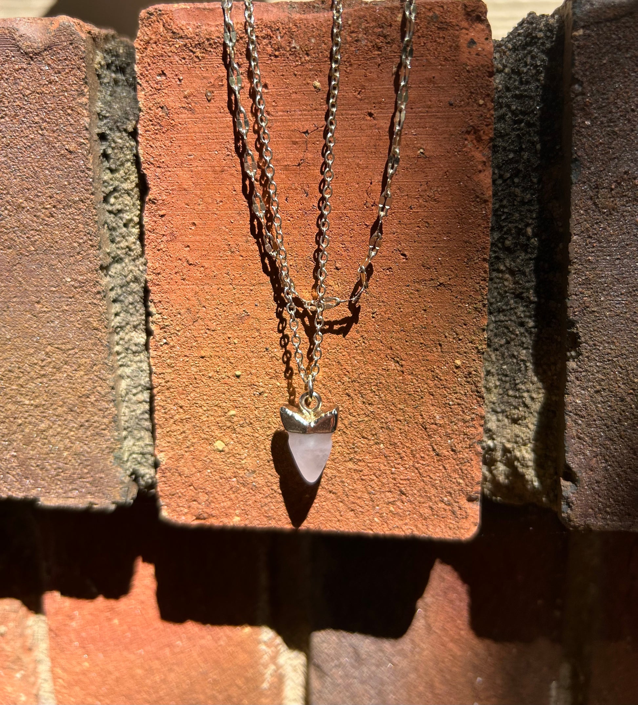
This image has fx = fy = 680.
distance from camera to the white shark tooth pendant at column 309, row 436	12 cm
the spot at pixel column 121, row 549/the spot at pixel column 446, row 274 closer to camera	The spot at pixel column 446, row 274
the spot at pixel column 480, row 87 z distance from camera	11 cm
